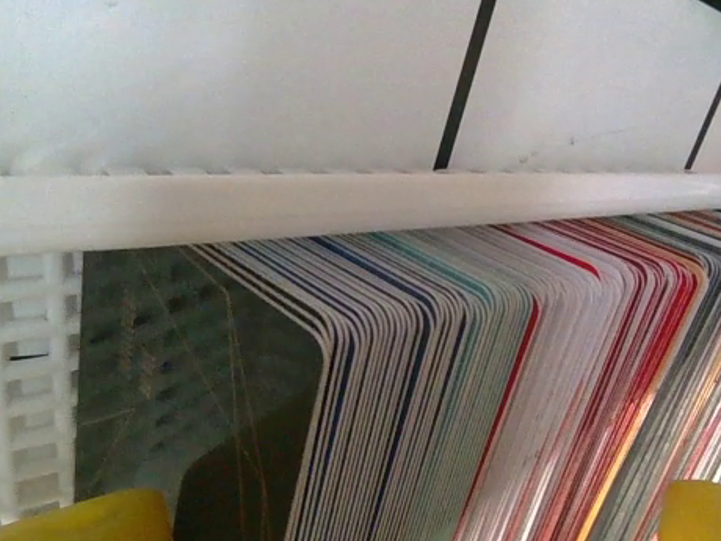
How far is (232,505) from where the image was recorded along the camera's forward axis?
0.264 feet

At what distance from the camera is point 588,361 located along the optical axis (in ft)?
0.32

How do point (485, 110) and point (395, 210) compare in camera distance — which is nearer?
point (395, 210)

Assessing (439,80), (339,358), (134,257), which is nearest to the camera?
(339,358)

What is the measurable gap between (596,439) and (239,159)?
0.08m

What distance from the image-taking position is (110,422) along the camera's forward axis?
0.10 meters

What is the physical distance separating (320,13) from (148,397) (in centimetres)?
7.0

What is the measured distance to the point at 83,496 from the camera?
0.373ft

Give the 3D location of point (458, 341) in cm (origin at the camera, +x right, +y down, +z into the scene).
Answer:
(1.2, 0.9, 7.6)

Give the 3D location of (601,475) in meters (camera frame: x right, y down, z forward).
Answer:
(0.047, 0.040, 0.116)

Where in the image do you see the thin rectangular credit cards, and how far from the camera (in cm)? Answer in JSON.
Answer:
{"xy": [522, 406], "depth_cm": 9.1}

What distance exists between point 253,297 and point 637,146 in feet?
0.46

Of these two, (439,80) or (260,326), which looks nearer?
(260,326)

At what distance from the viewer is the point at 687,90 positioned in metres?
0.17

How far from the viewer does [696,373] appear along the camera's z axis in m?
0.12

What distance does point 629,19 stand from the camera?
14.9cm

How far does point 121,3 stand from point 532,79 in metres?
0.09

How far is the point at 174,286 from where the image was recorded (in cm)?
8.1
